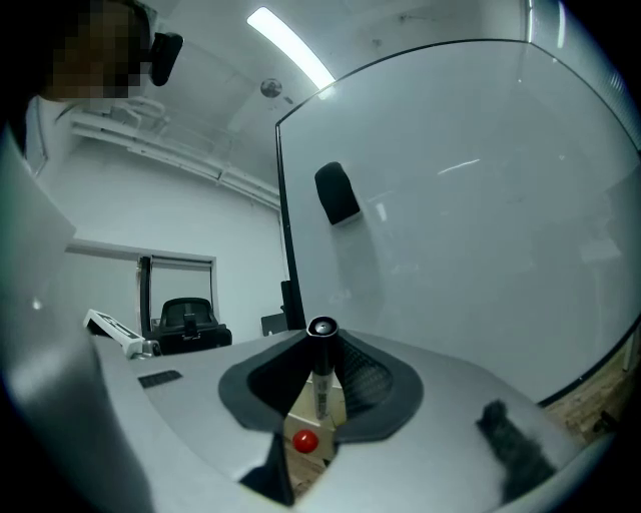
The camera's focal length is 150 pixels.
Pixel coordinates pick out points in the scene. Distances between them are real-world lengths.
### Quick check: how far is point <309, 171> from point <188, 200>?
2.158 metres

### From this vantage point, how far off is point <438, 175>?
0.176 metres

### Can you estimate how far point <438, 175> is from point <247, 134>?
2.743 metres

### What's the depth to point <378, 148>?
0.232 metres

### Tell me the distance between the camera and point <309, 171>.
0.311 metres

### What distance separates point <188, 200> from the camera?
1.516 metres

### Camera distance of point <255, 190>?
2.173 metres

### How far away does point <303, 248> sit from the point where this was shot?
0.291 metres

